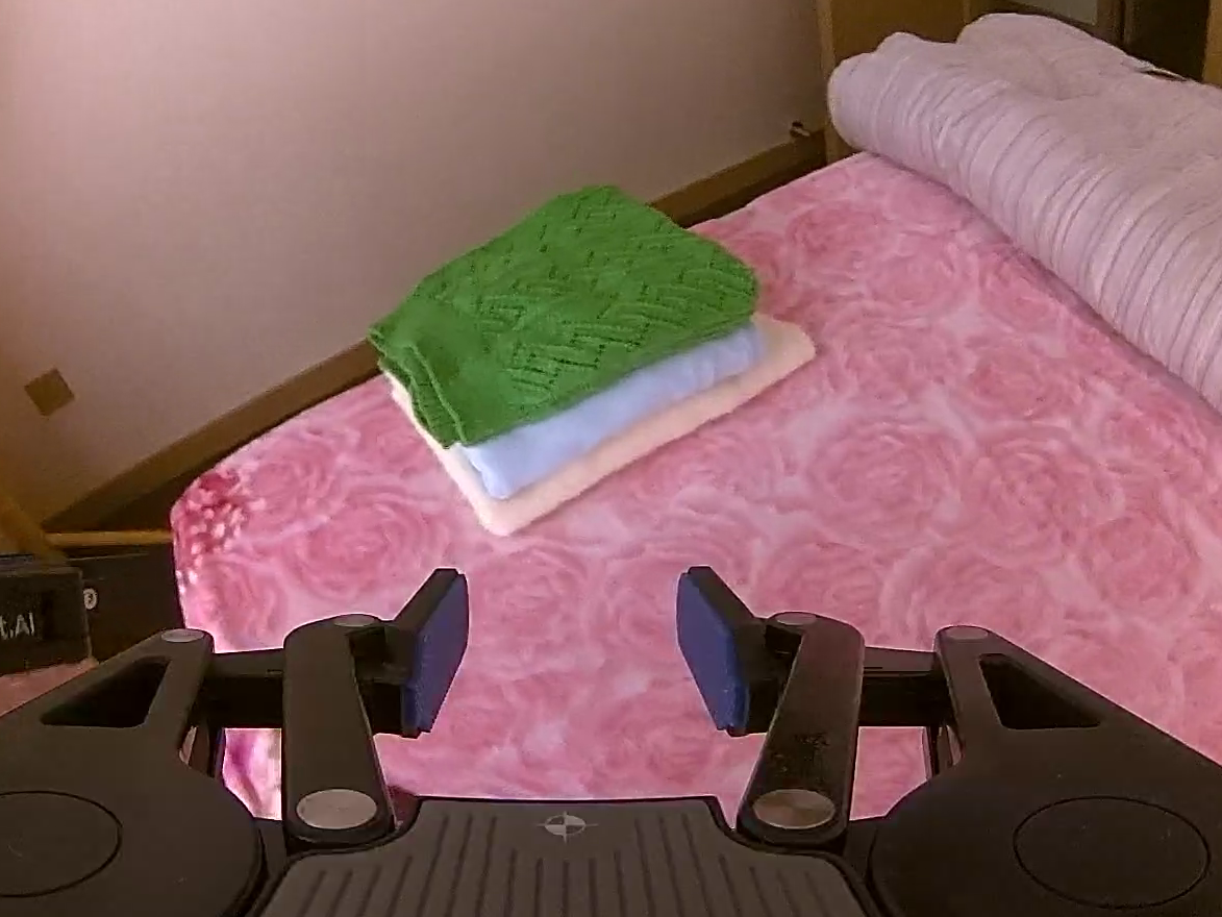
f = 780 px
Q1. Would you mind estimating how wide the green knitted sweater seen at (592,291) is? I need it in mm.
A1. 278 mm

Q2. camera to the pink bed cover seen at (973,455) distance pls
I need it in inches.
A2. 22.1 in

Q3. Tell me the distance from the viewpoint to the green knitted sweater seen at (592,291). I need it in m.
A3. 0.606 m

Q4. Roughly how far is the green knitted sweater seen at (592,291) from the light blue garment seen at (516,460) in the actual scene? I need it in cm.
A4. 14.6 cm

